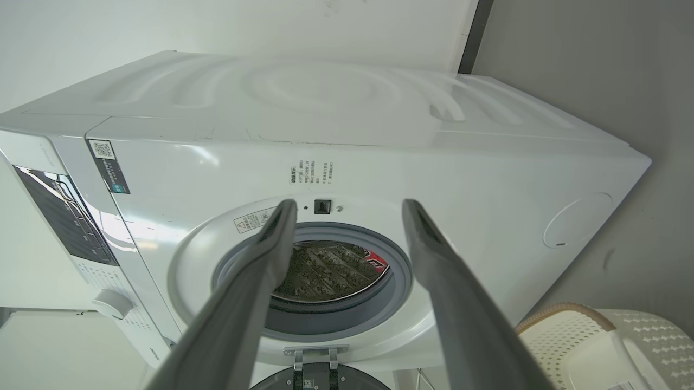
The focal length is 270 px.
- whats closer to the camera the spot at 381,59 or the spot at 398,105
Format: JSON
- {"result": "spot at 398,105"}
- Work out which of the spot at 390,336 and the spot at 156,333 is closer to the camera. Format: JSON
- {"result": "spot at 156,333"}
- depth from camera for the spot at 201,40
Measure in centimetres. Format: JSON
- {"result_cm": 73}
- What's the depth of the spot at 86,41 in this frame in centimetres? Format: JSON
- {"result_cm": 69}
